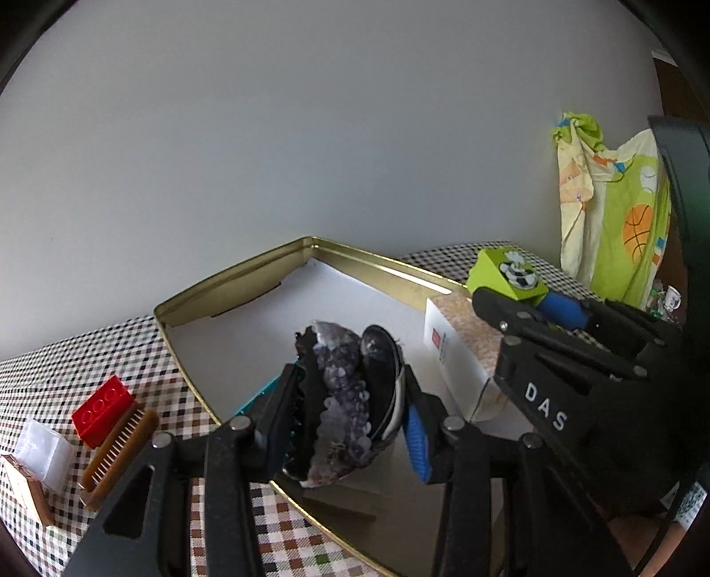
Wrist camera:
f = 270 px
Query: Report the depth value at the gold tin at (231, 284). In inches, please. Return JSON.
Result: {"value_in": 10.0}
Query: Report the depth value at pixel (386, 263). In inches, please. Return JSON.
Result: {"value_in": 10.5}
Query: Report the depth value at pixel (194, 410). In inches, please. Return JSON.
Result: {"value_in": 6.7}
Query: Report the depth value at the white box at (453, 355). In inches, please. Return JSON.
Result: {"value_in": 6.4}
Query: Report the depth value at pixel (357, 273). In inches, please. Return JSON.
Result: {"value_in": 11.7}
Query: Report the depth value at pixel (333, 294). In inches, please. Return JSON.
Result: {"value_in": 11.0}
